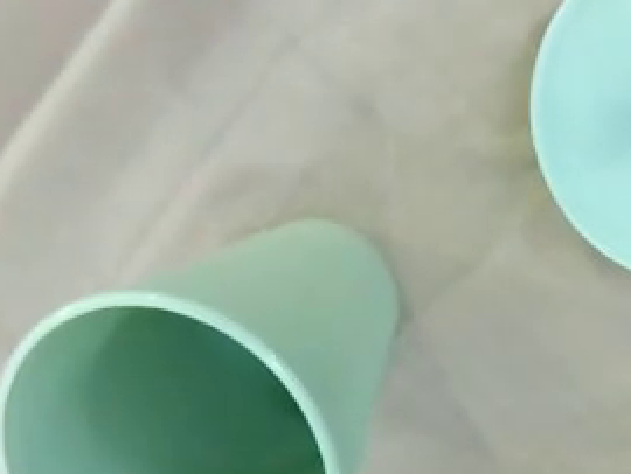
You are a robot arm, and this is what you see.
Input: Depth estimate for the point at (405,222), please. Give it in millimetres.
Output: 324 mm
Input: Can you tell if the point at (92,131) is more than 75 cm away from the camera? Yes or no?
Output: no
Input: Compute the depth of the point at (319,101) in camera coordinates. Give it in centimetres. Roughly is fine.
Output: 32 cm
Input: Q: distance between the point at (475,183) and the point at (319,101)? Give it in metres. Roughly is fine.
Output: 0.07 m
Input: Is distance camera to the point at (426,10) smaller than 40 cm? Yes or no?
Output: yes
